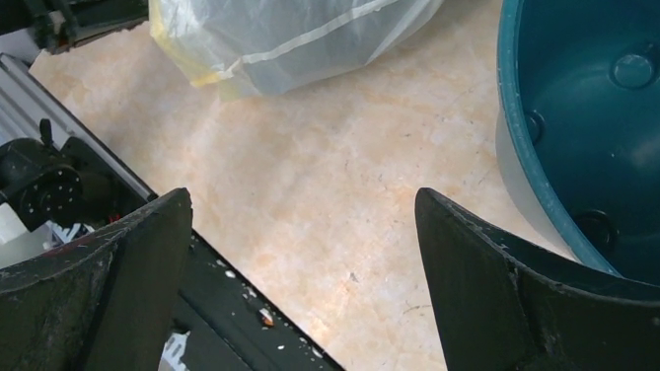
Which side would I find the teal trash bin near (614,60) on relative to my fingers, left or right? Answer: right
The teal trash bin: still ahead of the fingertips after they advance 33 cm in the direction they face? Return a boolean. Answer: False
